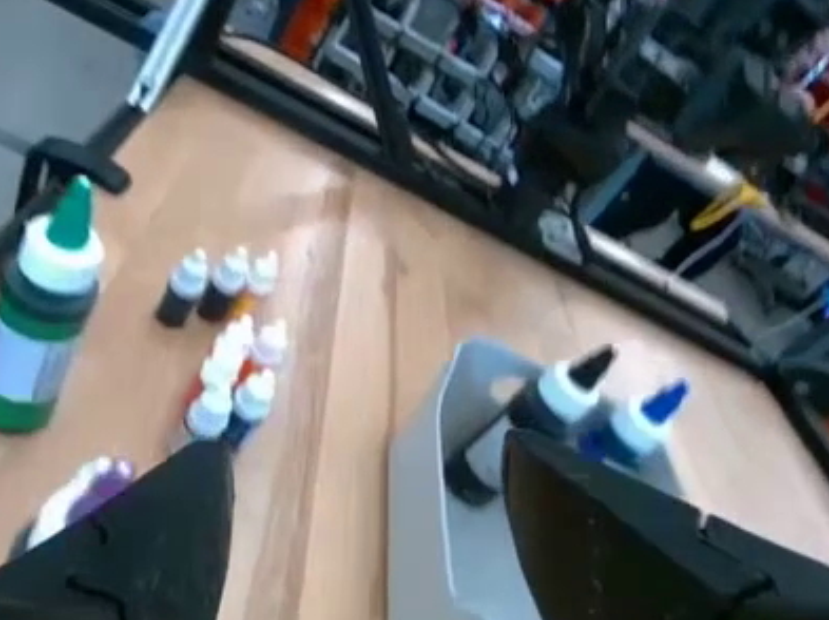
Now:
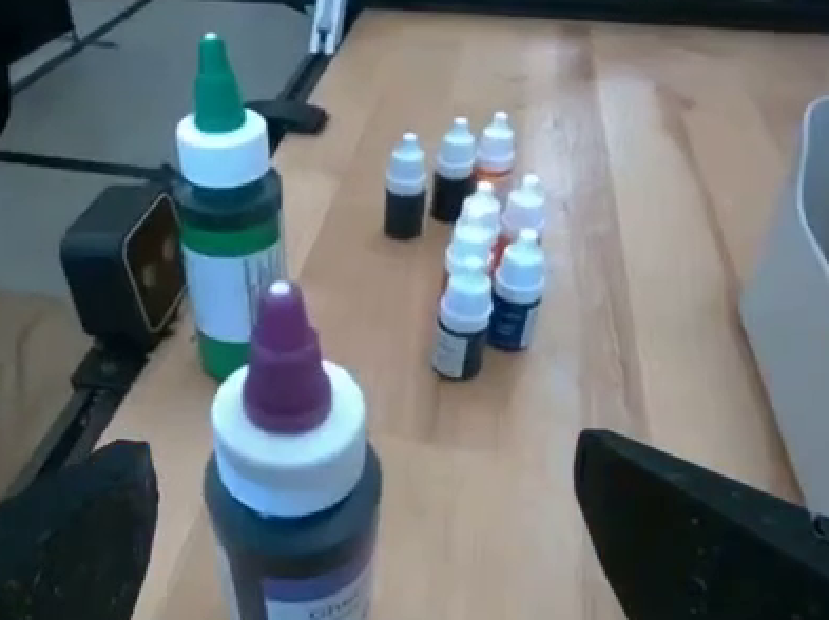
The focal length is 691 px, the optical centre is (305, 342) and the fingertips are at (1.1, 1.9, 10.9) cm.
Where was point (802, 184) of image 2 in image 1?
[444, 389]
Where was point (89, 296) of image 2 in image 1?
out of view
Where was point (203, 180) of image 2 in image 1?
[36, 278]
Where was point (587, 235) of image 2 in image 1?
[307, 363]
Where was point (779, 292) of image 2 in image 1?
[411, 454]
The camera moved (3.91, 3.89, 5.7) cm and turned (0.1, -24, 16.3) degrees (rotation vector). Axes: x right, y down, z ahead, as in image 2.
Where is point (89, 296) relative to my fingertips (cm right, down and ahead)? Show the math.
Same point in image 1: out of view, so can't triangulate
Depth: about 24.9 cm
Right of the camera = (x - centre x) * depth / focal length = (89 - 305) * 24.9 / 691 = -7.8 cm
Down from the camera = (y - centre y) * depth / focal length = (296 - 342) * 24.9 / 691 = -1.7 cm
Offset = (right, down, depth) - fingertips = (-7.8, -1.7, 24.9) - (1.1, 1.9, 10.9) = (-8.9, -3.6, 14.0) cm
Between the fingers? no
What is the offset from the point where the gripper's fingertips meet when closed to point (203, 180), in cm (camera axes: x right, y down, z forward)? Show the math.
Same point in image 1: (36, 278)
Lens distortion: small
Without the rotation = (36, 278) rotated by (-0.1, 24, -16.3) degrees = (328, 317)
Parallax in y = 317 - 180 = 137 px
Pixels from centre = 317 - 342 = -25 px
Depth = (focal length * move down - pixels from centre * move ahead) / parallax = (691 * 3.89 - (-25) * 5.7) / 137 = (2687.99 - (-142.5)) / 137 = 2830.49 / 137 = 20.7 cm
Right of the camera = (x - centre x) * depth / focal length = (203 - 305) * 20.7 / 691 = -3.1 cm
Down from the camera = (y - centre y) * depth / focal length = (180 - 342) * 20.7 / 691 = -4.9 cm
Offset = (right, down, depth) - fingertips = (-3.1, -4.9, 20.7) - (1.1, 1.9, 10.9) = (-4.2, -6.8, 9.8) cm
Between the fingers? no
